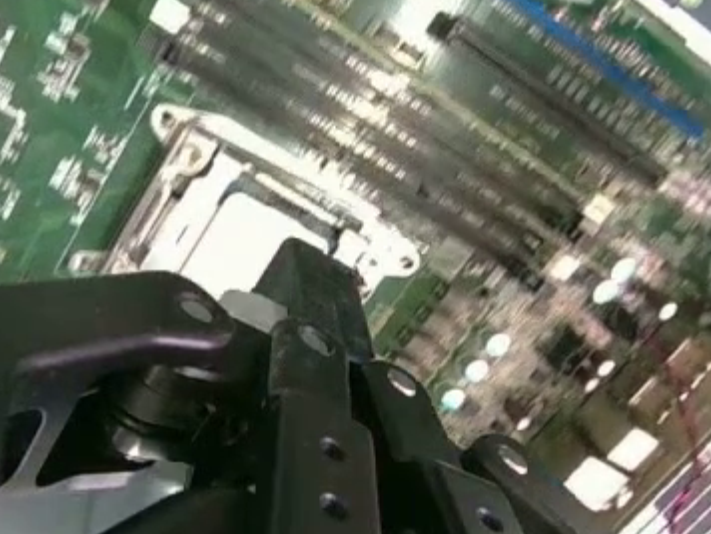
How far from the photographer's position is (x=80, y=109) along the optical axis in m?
0.240

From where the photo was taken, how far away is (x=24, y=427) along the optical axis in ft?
0.296

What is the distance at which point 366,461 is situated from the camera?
0.095 meters

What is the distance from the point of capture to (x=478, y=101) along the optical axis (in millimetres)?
264

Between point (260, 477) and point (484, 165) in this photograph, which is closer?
point (260, 477)

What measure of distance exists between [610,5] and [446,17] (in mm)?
68

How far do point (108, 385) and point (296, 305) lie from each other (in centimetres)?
4.3

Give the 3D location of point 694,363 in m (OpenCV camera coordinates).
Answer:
(0.122, 0.036, 0.302)

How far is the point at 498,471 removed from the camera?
11.9 centimetres

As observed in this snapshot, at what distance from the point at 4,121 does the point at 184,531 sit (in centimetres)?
19.6

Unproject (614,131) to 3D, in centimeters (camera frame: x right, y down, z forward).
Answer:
(8.3, -4.3, 27.2)

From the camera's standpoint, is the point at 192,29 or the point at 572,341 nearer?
the point at 192,29

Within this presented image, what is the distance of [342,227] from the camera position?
0.267 metres

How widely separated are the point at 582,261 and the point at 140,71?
0.167 meters

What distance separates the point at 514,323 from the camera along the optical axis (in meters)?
0.299

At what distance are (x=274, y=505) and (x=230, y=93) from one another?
7.30 inches

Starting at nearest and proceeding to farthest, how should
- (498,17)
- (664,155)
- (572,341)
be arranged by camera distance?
1. (498,17)
2. (664,155)
3. (572,341)

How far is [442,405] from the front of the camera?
0.982 feet

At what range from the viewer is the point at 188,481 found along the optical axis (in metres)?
0.113

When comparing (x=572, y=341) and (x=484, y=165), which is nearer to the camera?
(x=484, y=165)

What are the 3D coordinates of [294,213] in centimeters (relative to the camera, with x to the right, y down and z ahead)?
(-2.0, -1.7, 26.1)

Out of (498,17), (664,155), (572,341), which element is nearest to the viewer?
(498,17)

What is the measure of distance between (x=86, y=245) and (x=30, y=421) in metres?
0.175
